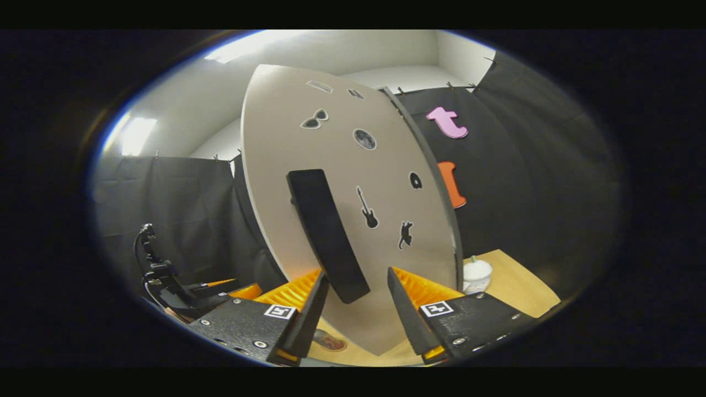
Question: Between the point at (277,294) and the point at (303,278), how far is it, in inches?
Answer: That's roughly 1.2 inches.

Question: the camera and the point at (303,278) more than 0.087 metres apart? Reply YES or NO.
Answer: YES

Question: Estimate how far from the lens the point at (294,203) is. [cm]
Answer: The depth is 15.0 centimetres.

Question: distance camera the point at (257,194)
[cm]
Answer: The camera is 13.1 centimetres from the point at (257,194).

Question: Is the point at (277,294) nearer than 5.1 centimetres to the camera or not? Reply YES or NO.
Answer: NO

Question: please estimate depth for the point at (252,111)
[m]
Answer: It's about 0.143 metres away.

